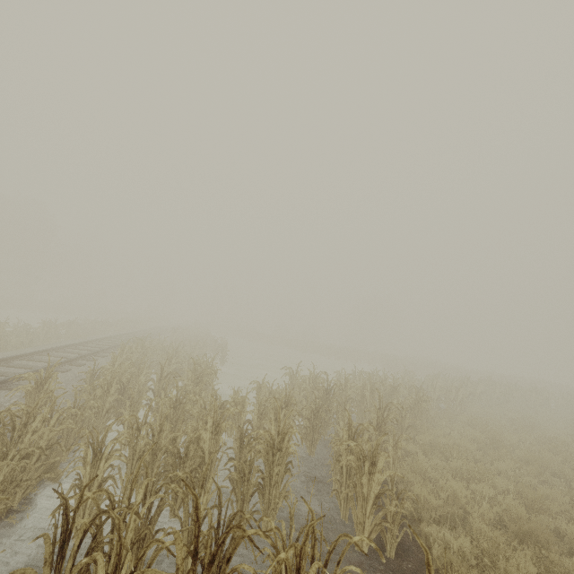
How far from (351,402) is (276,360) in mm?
18747

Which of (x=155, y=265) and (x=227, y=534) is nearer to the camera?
(x=227, y=534)

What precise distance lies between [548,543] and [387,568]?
3.06 m

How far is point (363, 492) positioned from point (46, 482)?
18.7ft

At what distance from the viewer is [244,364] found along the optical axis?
2423 cm

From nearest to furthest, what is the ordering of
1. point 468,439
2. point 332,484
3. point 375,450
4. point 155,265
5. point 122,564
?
1. point 122,564
2. point 375,450
3. point 332,484
4. point 468,439
5. point 155,265

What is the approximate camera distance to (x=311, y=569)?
7.98 feet

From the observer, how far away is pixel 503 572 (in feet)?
13.5

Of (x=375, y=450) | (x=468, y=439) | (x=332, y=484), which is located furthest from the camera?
(x=468, y=439)

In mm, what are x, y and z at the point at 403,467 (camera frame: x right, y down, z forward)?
(2754, 4285, 6805)

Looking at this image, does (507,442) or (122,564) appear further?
(507,442)

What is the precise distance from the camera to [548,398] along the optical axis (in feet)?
72.0

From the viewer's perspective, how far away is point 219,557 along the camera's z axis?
318 cm

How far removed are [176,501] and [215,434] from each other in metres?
1.17

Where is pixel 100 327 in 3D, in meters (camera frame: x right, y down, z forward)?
(-15.76, 3.44, 24.19)

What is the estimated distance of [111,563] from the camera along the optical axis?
9.29 feet

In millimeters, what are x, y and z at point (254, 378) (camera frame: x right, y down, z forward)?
(-2119, 5951, 18578)

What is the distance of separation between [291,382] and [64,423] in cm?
862

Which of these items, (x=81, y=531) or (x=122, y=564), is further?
(x=122, y=564)
